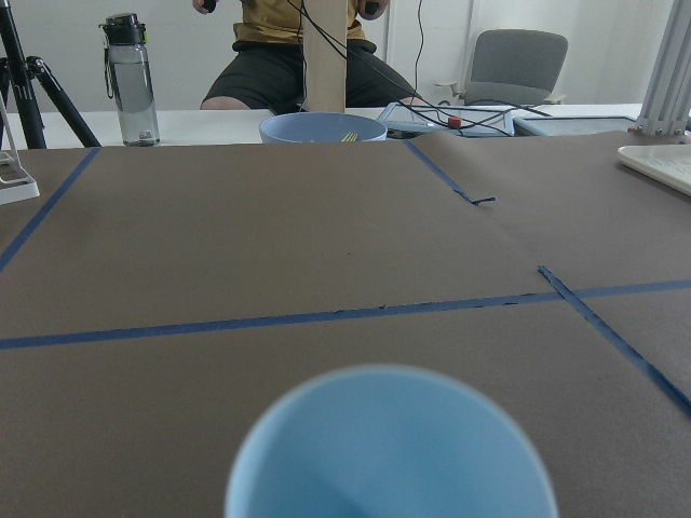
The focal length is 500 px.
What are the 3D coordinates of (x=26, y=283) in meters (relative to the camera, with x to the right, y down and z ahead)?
(-0.224, 0.015, 0.351)

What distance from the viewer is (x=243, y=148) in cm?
64.4

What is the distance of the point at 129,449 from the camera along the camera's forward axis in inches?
9.08

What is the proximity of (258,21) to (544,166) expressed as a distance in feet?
4.05

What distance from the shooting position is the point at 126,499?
0.21 m

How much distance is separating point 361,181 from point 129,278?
0.27 meters

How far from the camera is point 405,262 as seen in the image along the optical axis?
39.2 cm

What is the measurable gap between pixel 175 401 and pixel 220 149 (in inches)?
17.41

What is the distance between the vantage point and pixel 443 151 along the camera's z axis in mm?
655

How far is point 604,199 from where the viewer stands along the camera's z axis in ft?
1.72

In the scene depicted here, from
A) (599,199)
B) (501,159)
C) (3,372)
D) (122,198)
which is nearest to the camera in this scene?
(3,372)

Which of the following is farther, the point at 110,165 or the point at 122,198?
the point at 110,165

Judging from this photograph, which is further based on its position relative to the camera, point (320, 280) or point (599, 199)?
point (599, 199)

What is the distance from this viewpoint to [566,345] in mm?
306

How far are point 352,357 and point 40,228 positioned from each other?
31.0 centimetres

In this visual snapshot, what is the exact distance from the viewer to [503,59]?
2.41 meters

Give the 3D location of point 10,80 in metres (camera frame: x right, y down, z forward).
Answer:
(-0.463, -0.251, 0.688)

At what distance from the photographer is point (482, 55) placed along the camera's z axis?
8.084ft

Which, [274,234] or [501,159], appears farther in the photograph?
[501,159]

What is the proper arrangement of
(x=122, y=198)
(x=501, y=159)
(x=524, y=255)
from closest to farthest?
(x=524, y=255), (x=122, y=198), (x=501, y=159)

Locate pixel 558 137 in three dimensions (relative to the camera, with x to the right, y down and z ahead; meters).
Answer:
(0.311, -0.182, 0.735)

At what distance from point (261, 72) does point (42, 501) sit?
4.417 feet

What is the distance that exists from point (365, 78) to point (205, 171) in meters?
1.00
